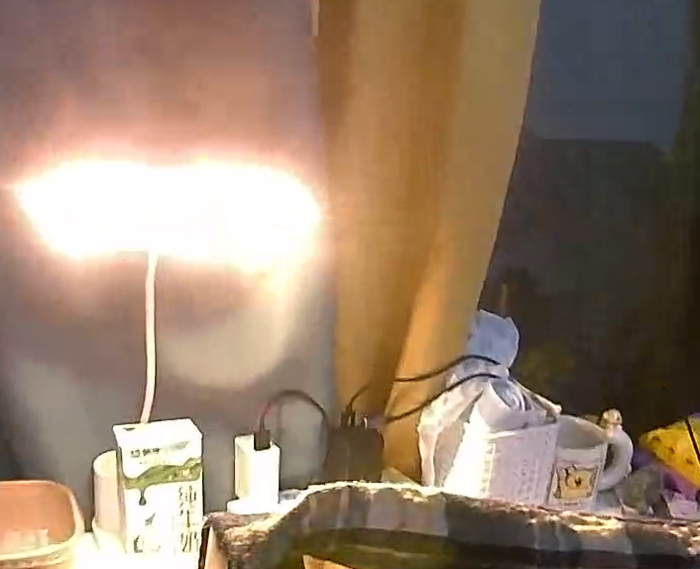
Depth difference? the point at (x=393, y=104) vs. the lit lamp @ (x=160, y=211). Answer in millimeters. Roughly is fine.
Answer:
83
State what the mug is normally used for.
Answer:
Holding drinks
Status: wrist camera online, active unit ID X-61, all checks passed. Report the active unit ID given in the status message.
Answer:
X-61
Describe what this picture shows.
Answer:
A bright lamp shines over a cluttered surface holding a carton, a mug, a plastic container, cables and a plaid cloth, with a yellowish curtain and a dark window behind.
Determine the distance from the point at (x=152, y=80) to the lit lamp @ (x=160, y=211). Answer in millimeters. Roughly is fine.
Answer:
93
